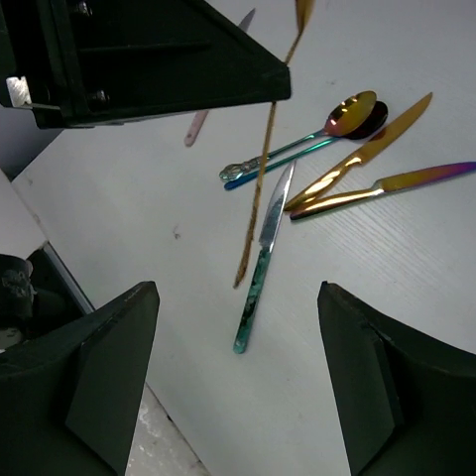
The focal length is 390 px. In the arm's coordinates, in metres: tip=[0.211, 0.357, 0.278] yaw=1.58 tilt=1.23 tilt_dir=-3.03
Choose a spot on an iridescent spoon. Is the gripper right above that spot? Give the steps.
Iridescent spoon: pixel (354, 109)
Where the gripper would land: (316, 349)
Error right in the picture ≈ 0.064 m
Error up in the picture ≈ 0.259 m
Picture right, in the arm's axes = (cos(yaw), sin(yaw)) = (cos(1.58), sin(1.58)) = (-0.009, 1.000)
Picture up, in the arm's axes = (-sin(yaw), cos(yaw)) = (-1.000, -0.009)
Move = error right · picture right + error up · picture up = 0.064 · (-0.009, 1.000) + 0.259 · (-1.000, -0.009) = (-0.260, 0.062) m
Goal = tip + move = (0.211, 0.357) + (-0.260, 0.062) = (-0.049, 0.419) m
Length of the move = √((-0.260)² + 0.062²) = 0.267 m
Lined up (within 0.02 m)? 0.267 ≥ 0.02, so no
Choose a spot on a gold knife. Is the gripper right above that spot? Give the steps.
Gold knife: pixel (381, 141)
Where the gripper would land: (316, 349)
Error right in the picture ≈ 0.089 m
Error up in the picture ≈ 0.226 m
Picture right, in the arm's axes = (cos(yaw), sin(yaw)) = (cos(1.58), sin(1.58)) = (-0.009, 1.000)
Picture up, in the arm's axes = (-sin(yaw), cos(yaw)) = (-1.000, -0.009)
Move = error right · picture right + error up · picture up = 0.089 · (-0.009, 1.000) + 0.226 · (-1.000, -0.009) = (-0.227, 0.087) m
Goal = tip + move = (0.211, 0.357) + (-0.227, 0.087) = (-0.016, 0.444) m
Length of the move = √((-0.227)² + 0.087²) = 0.243 m
Lined up (within 0.02 m)? 0.243 ≥ 0.02, so no
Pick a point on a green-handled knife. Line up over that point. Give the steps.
Green-handled knife: pixel (280, 195)
Where the gripper would land: (316, 349)
Error right in the picture ≈ -0.030 m
Error up in the picture ≈ 0.175 m
Picture right, in the arm's axes = (cos(yaw), sin(yaw)) = (cos(1.58), sin(1.58)) = (-0.009, 1.000)
Picture up, in the arm's axes = (-sin(yaw), cos(yaw)) = (-1.000, -0.009)
Move = error right · picture right + error up · picture up = -0.030 · (-0.009, 1.000) + 0.175 · (-1.000, -0.009) = (-0.175, -0.032) m
Goal = tip + move = (0.211, 0.357) + (-0.175, -0.032) = (0.036, 0.325) m
Length of the move = √((-0.175)² + (-0.032)²) = 0.178 m
Lined up already (within 0.02 m)? 0.178 ≥ 0.02, so no
